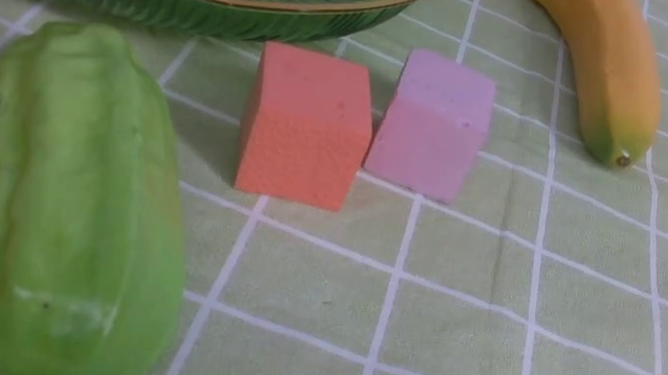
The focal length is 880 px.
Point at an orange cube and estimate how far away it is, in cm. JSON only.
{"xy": [307, 110], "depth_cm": 26.7}
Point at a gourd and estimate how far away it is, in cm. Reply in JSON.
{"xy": [69, 281], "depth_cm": 18.7}
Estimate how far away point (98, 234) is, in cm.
19.6
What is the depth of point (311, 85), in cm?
27.7
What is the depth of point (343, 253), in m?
0.28
